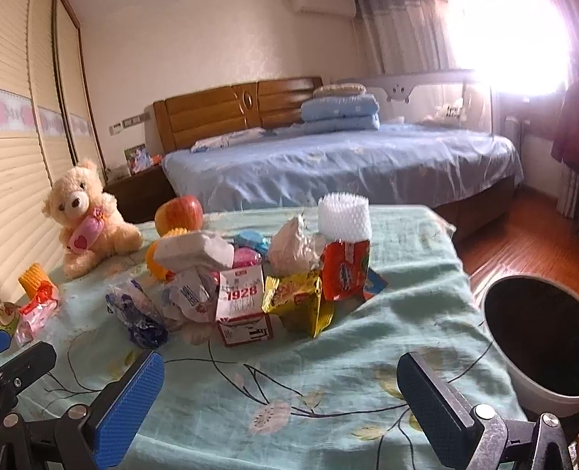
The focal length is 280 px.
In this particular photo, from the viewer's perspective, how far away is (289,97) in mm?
2667

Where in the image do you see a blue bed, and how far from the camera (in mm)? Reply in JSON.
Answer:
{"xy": [341, 161], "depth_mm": 747}

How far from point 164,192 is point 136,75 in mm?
1221

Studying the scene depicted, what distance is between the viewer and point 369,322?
0.760 feet

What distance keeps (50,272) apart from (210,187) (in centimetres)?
45.8

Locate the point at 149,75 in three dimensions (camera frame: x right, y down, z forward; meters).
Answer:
(-1.257, -1.536, 2.045)

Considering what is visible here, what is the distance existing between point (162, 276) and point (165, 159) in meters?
1.997

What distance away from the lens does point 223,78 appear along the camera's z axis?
2375 mm

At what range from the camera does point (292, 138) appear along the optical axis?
173.2cm

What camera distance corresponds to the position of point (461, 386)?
149 millimetres

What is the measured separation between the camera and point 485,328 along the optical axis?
0.197 meters

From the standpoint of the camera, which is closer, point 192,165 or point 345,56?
point 192,165

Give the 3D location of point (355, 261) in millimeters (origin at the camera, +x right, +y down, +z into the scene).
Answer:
(63, 25, 260)

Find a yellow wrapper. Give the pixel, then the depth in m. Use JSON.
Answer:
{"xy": [296, 306], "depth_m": 0.226}

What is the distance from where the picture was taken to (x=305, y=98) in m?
2.749

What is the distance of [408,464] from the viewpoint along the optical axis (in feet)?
0.357

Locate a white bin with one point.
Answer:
(545, 346)

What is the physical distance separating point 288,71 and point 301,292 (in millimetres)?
3016

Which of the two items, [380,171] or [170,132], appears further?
[170,132]

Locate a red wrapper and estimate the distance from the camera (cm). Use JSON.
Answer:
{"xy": [346, 269], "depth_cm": 25.7}

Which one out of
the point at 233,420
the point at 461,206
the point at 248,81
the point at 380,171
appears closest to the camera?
the point at 233,420
